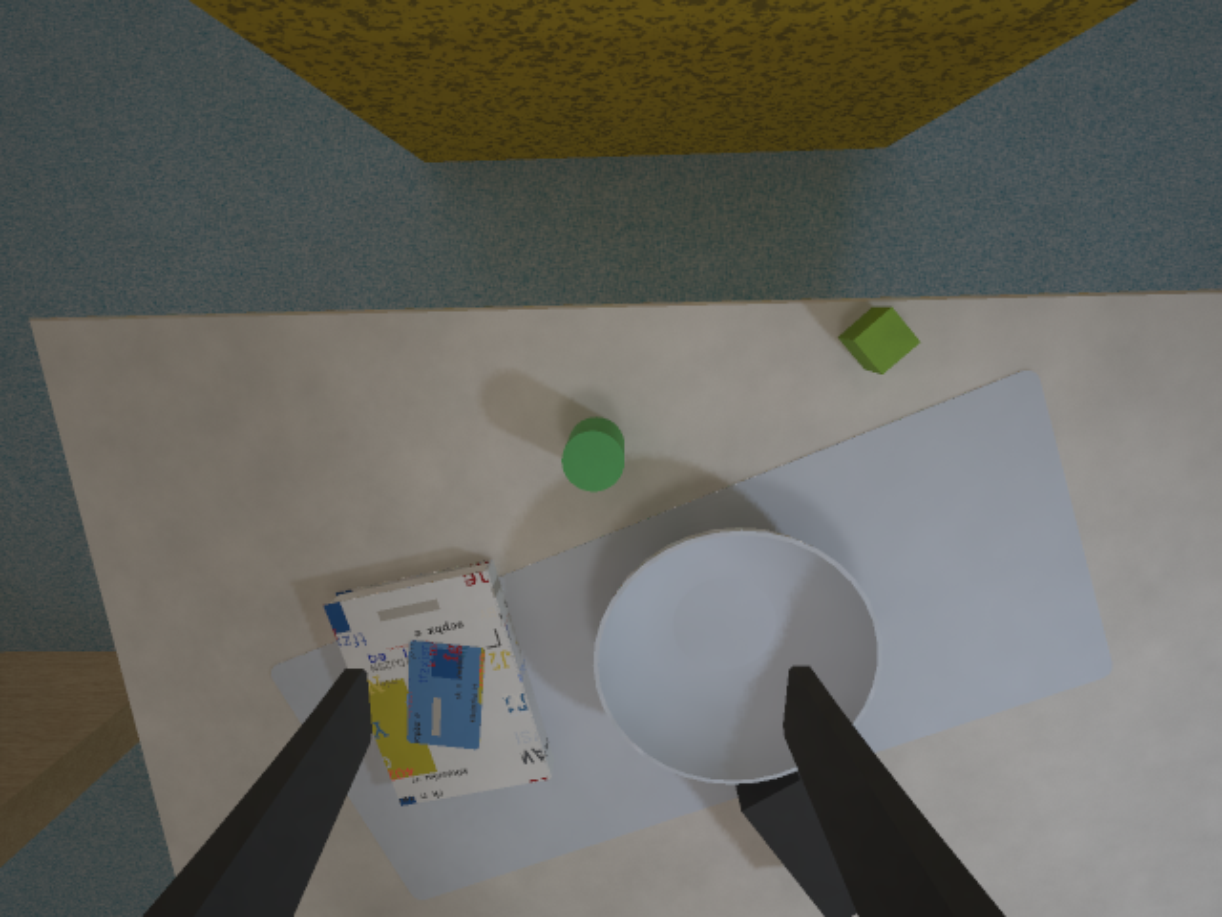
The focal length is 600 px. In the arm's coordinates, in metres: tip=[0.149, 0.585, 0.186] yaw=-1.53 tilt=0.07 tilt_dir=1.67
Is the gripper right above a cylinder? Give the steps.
Cylinder: at (594, 455)
Where the gripper would land: (609, 439)
Error right in the image: about -0.008 m
Error up in the image: about -0.011 m
Image right, in the arm's axes = (cos(yaw), sin(yaw)) = (cos(-1.53), sin(-1.53)) = (0.041, -0.999)
Image up, in the arm's axes = (-sin(yaw), cos(yaw)) = (0.999, 0.041)
Move = error right * image right + error up * image up = -0.008 * (0.041, -0.999) + (-0.011) * (0.999, 0.041) = (-0.011, 0.008) m
Target = tip + move = (0.149, 0.585) + (-0.011, 0.008) = (0.138, 0.593) m
Distance to move = sqrt((-0.011)^2 + 0.008^2) = 0.014 m
Lined up (within 0.02 m)? 0.014 < 0.02, so yes
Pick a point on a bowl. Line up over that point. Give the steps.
Bowl: at (730, 650)
Where the gripper would land: (609, 439)
Error right in the image: about 0.091 m
Error up in the image: about -0.166 m
Image right, in the arm's axes = (cos(yaw), sin(yaw)) = (cos(-1.53), sin(-1.53)) = (0.041, -0.999)
Image up, in the arm's axes = (-sin(yaw), cos(yaw)) = (0.999, 0.041)
Move = error right * image right + error up * image up = 0.091 * (0.041, -0.999) + (-0.166) * (0.999, 0.041) = (-0.162, -0.098) m
Target = tip + move = (0.149, 0.585) + (-0.162, -0.098) = (-0.013, 0.487) m
Distance to move = sqrt((-0.162)^2 + (-0.098)^2) = 0.189 m
Lined up before the move (within 0.02 m)? 0.189 >= 0.02, so no
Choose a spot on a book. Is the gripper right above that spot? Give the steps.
Book: at (457, 619)
Where the gripper would land: (609, 439)
Error right in the image: about -0.105 m
Error up in the image: about -0.139 m
Image right, in the arm's axes = (cos(yaw), sin(yaw)) = (cos(-1.53), sin(-1.53)) = (0.041, -0.999)
Image up, in the arm's axes = (-sin(yaw), cos(yaw)) = (0.999, 0.041)
Move = error right * image right + error up * image up = -0.105 * (0.041, -0.999) + (-0.139) * (0.999, 0.041) = (-0.143, 0.099) m
Target = tip + move = (0.149, 0.585) + (-0.143, 0.099) = (0.006, 0.684) m
Distance to move = sqrt((-0.143)^2 + 0.099^2) = 0.174 m
Lined up (within 0.02 m)? 0.174 >= 0.02, so no
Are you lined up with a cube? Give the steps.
Cube: at (879, 339)
Where the gripper would land: (609, 439)
Error right in the image: about 0.160 m
Error up in the image: about 0.062 m
Image right, in the arm's axes = (cos(yaw), sin(yaw)) = (cos(-1.53), sin(-1.53)) = (0.041, -0.999)
Image up, in the arm's axes = (-sin(yaw), cos(yaw)) = (0.999, 0.041)
Move = error right * image right + error up * image up = 0.160 * (0.041, -0.999) + 0.062 * (0.999, 0.041) = (0.068, -0.157) m
Target = tip + move = (0.149, 0.585) + (0.068, -0.157) = (0.217, 0.428) m
Distance to move = sqrt(0.068^2 + (-0.157)^2) = 0.171 m
Lined up (within 0.02 m)? 0.171 >= 0.02, so no
